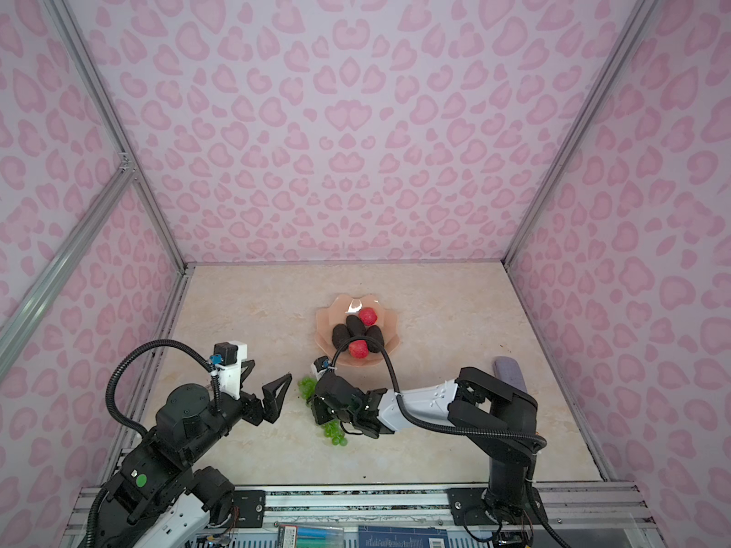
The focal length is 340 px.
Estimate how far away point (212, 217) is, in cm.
111.7
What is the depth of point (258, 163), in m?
0.981
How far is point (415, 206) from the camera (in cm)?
109.4
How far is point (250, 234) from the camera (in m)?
1.172
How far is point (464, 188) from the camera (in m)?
1.050
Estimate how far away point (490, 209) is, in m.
1.105
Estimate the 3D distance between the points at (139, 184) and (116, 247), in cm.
20.2
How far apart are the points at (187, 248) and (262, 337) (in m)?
0.455
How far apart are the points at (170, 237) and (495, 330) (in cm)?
109.9
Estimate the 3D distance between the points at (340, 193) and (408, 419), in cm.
70.6
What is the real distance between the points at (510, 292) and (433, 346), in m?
0.371
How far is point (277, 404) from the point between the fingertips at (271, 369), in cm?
7.9
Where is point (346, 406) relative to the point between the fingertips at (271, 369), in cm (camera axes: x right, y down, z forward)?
14.7, 8.1, 2.6
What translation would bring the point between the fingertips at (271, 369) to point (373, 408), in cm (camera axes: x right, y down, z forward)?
19.8, 7.5, -0.2
